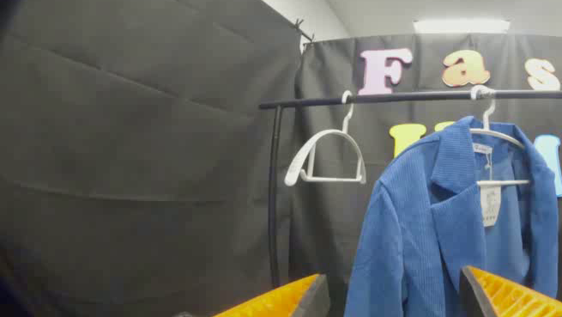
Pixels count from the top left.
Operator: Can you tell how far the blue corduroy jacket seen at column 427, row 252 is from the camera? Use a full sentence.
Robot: Relative to the camera, the blue corduroy jacket seen at column 427, row 252 sits at a depth of 35.4 cm.
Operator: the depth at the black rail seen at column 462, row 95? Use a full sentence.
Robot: The camera sees the black rail seen at column 462, row 95 at a depth of 43.4 cm.
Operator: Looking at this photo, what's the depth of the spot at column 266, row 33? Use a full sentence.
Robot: The camera is separated from the spot at column 266, row 33 by 142.9 cm.
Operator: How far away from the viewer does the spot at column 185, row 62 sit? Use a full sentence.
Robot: From the lens, the spot at column 185, row 62 is about 103.9 cm away.
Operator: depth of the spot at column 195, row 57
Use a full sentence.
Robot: In this image, the depth of the spot at column 195, row 57 is roughly 107.5 cm.
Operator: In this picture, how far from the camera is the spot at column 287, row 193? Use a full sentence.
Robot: The distance between the lens and the spot at column 287, row 193 is 138.9 cm.
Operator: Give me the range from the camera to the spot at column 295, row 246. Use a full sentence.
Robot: Seen from the camera, the spot at column 295, row 246 lies at a depth of 130.8 cm.
